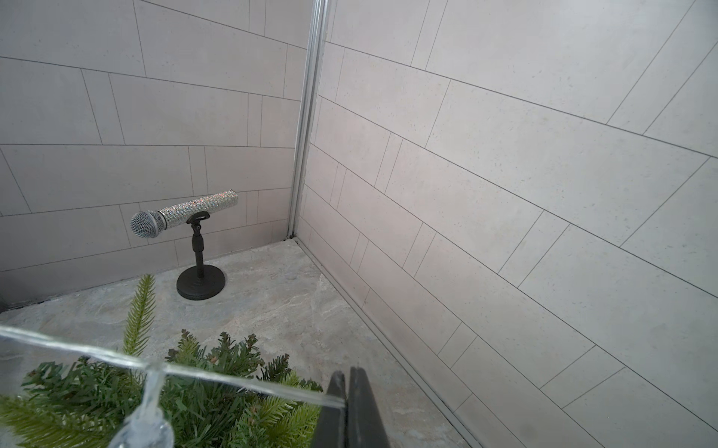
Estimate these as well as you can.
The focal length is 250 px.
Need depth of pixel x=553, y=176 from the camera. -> 37.1 cm
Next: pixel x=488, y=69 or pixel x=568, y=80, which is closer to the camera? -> pixel x=568, y=80
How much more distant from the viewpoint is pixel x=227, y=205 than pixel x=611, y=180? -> 29.8 cm
